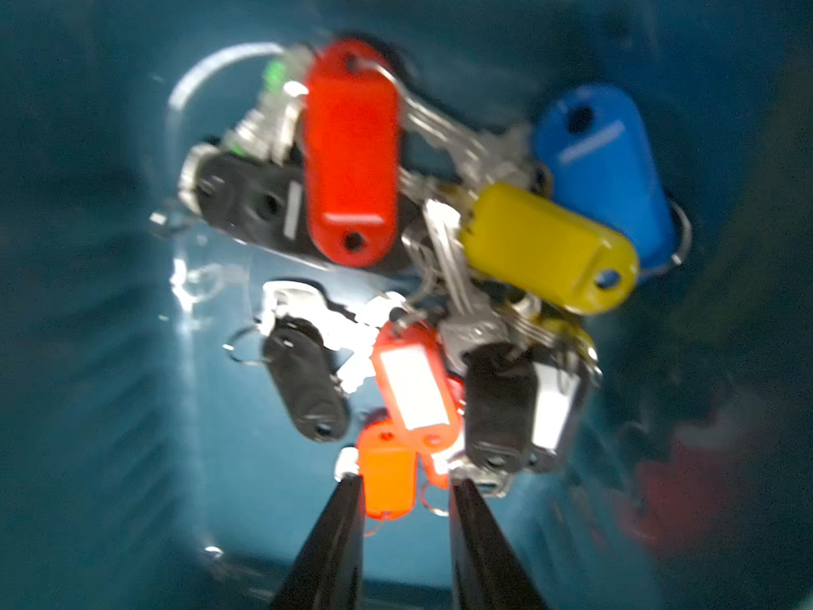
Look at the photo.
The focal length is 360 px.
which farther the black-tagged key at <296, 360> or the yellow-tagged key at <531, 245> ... black-tagged key
